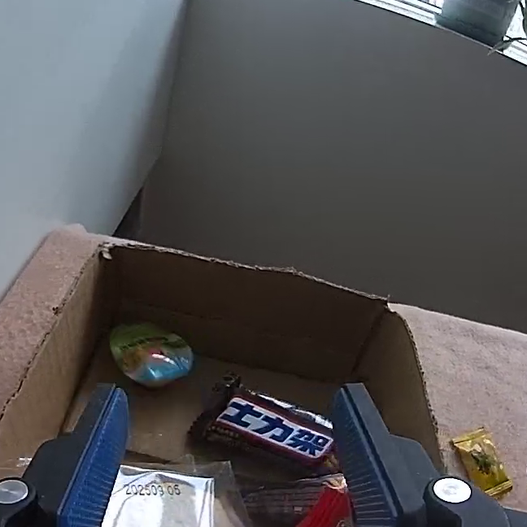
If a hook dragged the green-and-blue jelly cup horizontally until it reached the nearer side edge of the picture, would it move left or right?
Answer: left
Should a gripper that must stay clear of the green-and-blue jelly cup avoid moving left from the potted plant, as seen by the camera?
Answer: yes
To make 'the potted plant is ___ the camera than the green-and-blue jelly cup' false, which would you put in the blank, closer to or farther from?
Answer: closer to
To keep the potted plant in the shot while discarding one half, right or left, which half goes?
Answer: left
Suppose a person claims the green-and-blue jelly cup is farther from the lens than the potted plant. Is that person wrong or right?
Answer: wrong
